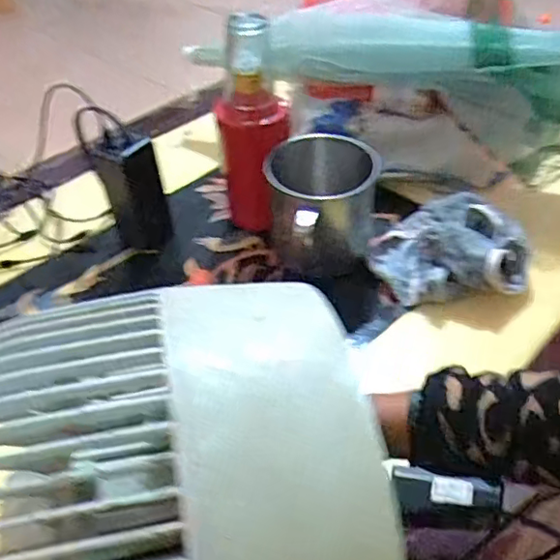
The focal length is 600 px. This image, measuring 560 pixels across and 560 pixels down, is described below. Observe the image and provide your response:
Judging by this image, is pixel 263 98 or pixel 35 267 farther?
pixel 35 267

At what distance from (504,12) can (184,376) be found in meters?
0.76

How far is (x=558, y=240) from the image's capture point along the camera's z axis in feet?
2.30

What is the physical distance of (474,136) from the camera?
29.67 inches

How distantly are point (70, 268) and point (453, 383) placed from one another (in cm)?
51.7

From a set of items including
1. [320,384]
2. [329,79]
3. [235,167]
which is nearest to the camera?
[320,384]

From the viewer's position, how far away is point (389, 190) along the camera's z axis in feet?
2.62

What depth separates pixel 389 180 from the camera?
788 mm

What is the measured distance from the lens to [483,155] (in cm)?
77.6

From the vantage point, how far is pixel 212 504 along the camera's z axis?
7.23 inches

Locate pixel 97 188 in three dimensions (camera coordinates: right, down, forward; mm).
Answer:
(-221, -111, 737)

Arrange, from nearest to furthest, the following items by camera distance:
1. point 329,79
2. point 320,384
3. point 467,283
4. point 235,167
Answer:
1. point 320,384
2. point 467,283
3. point 235,167
4. point 329,79

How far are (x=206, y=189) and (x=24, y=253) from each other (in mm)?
249

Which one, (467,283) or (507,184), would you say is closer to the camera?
(467,283)

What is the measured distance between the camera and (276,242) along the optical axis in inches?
28.63

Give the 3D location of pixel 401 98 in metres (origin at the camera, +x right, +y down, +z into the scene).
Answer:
(0.156, -0.232, 0.762)

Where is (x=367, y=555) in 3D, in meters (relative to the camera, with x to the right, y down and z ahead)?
(0.029, 0.091, 0.193)

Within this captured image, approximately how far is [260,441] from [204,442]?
0.060ft

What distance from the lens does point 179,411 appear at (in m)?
0.20

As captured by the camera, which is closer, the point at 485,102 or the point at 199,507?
the point at 199,507

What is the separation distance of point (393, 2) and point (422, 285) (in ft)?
1.25

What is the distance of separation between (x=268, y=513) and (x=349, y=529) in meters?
0.03

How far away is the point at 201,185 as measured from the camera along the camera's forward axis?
848 millimetres
